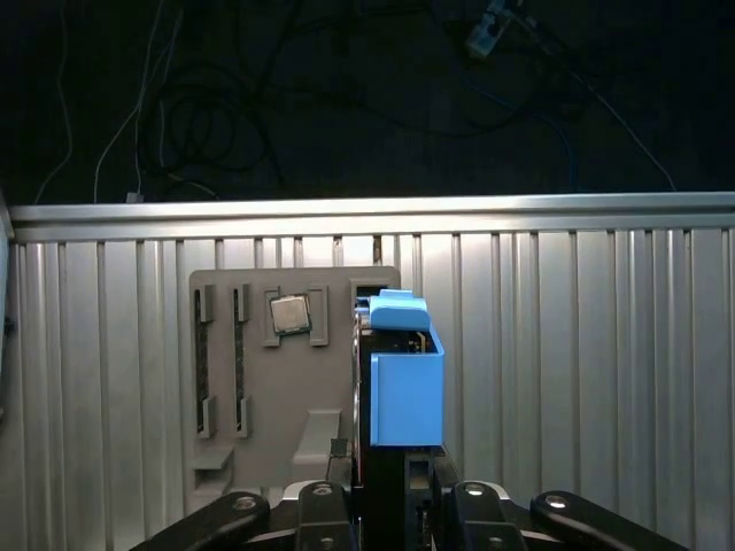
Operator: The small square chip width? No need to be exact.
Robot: about 35 mm
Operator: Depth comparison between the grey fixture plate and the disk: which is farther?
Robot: the grey fixture plate
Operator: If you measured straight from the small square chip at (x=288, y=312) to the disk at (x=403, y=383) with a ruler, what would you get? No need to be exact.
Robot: about 329 mm
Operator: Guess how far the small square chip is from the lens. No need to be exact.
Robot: about 436 mm
